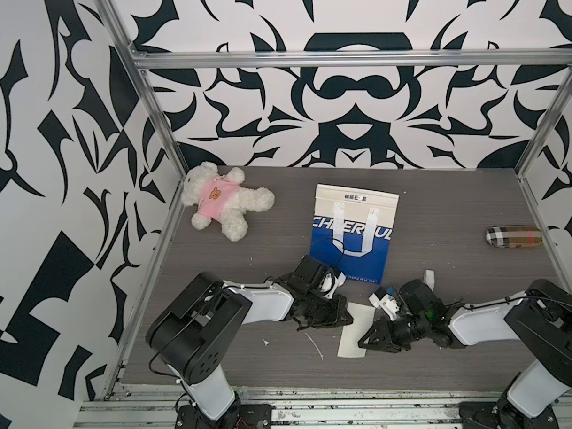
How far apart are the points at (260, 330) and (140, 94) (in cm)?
73.3
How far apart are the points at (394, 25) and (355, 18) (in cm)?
10.0
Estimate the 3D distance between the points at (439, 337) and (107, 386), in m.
0.780
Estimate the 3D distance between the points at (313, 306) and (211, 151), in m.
0.690
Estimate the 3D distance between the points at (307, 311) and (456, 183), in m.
0.734
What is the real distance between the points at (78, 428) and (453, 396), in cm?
81.7
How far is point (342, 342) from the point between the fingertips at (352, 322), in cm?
5.6
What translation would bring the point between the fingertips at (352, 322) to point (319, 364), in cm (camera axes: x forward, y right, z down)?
-5.6, -7.9, 8.2
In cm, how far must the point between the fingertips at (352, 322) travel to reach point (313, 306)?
15.2
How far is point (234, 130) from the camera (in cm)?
114.3
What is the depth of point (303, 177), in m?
1.249
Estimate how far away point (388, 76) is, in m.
1.017
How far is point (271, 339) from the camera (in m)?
0.872
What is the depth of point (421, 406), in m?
0.785
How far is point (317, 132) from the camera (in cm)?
115.8
